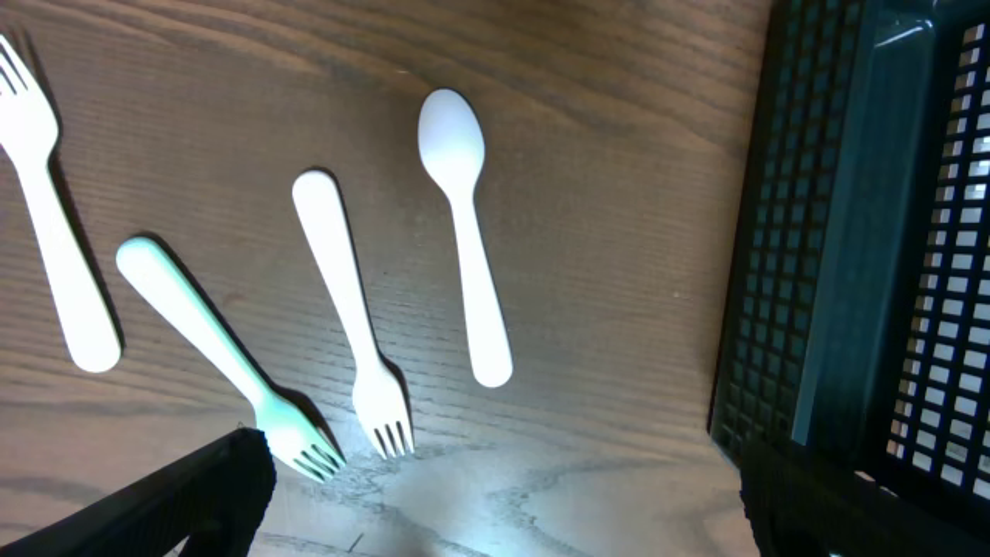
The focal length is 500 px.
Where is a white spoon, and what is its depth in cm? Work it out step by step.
Location: (452, 144)
Edge pixels: (438, 90), (508, 378)
Size in the image = sqrt((508 - 438)^2 + (378 - 90)^2) = 296 px
Physical size: about 16.0 cm
Depth = focal length * physical size / size in the image = 500 * 16.0 / 296 = 27.0 cm
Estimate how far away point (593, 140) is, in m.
0.276
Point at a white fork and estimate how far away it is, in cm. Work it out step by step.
Location: (379, 401)
Edge pixels: (305, 172), (396, 454)
Size in the image = sqrt((396 - 305)^2 + (454 - 172)^2) = 296 px
Physical size: about 16.0 cm
Depth = focal length * physical size / size in the image = 500 * 16.0 / 296 = 27.0 cm
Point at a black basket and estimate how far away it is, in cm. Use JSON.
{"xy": [854, 376], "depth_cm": 30.2}
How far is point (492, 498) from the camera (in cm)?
29.0
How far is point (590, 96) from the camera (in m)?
0.273
